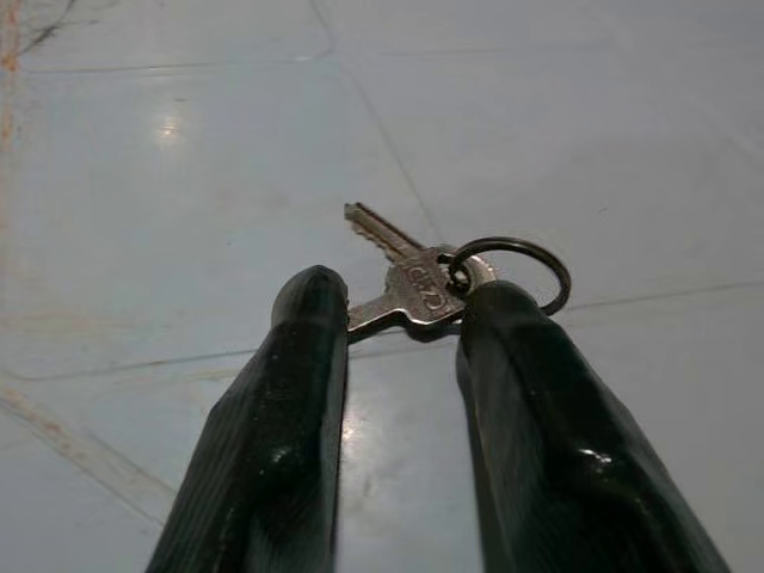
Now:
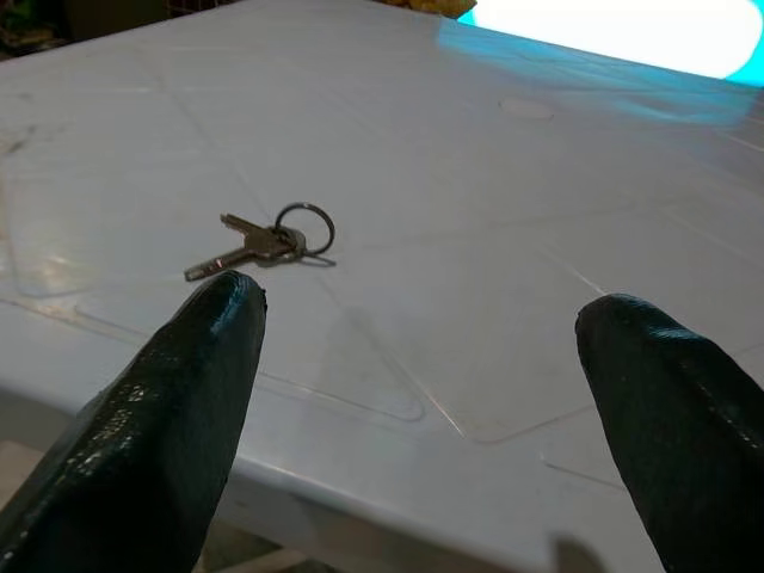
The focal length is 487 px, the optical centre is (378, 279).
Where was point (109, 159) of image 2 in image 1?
[177, 66]
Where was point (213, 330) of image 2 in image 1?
on the gripper
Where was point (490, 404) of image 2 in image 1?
out of view
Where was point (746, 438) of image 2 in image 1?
on the gripper
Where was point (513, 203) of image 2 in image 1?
out of view
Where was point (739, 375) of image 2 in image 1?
on the gripper
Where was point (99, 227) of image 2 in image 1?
[142, 216]
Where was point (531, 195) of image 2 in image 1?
out of view
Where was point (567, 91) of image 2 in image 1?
out of view
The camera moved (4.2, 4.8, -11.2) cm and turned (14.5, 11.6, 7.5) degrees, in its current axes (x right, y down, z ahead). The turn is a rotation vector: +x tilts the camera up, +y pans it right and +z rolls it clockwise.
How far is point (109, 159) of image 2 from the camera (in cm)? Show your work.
Match in image 1: (177, 66)
Lens distortion: small
With the camera's turn undone = (177, 66) rotated by (-14.5, -11.6, -7.5) degrees = (49, 220)
Disparity in y = 220 - 159 = 61 px
Pixels from centre = 220 - 279 = -59 px
Depth = (focal length * move down - pixels from centre * move ahead) / disparity = (487 * 4.8 - (-59) * (-11.2)) / 61 = (2337.6 - 660.8) / 61 = 1676.8 / 61 = 27.5 cm
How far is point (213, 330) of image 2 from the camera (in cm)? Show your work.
Match in image 1: it moves with the camera, so can't triangulate
Depth ≈ 7.5 cm
